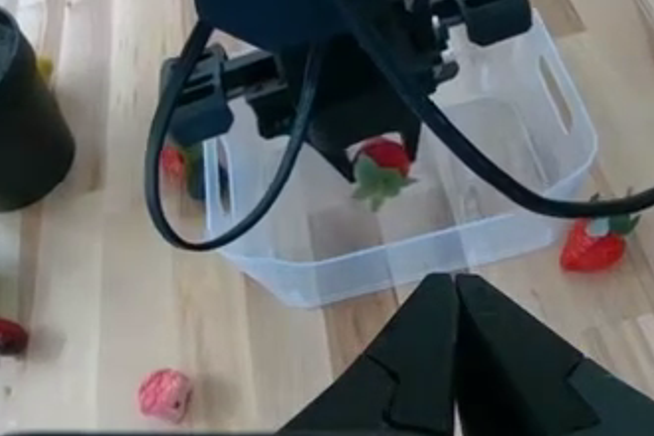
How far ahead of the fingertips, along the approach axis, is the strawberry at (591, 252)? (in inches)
About 8.6 inches, forward only.
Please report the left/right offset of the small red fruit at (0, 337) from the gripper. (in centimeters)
Close to 24.1 centimeters to the left.
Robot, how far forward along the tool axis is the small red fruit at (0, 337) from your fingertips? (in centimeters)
About 21.6 centimeters, forward only.
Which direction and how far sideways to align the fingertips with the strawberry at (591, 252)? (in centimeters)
Probably 8.9 centimeters to the right.
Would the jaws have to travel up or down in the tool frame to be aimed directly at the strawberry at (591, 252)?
Shift down.
